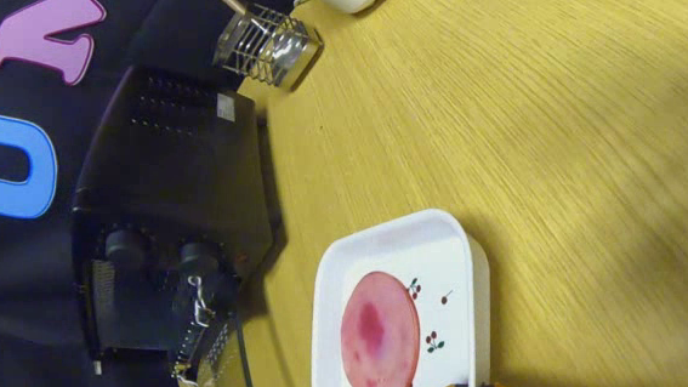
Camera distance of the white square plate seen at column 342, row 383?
The depth is 222 mm.

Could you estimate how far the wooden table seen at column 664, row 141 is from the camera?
I'd say 119 mm.

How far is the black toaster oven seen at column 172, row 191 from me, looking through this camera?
Roughly 312 mm from the viewpoint.

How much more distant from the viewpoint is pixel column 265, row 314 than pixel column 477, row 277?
It's 224 mm farther away.

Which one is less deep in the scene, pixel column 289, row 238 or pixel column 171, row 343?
Pixel column 289, row 238 is closer.

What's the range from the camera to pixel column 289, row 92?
Somewhere near 432 mm.

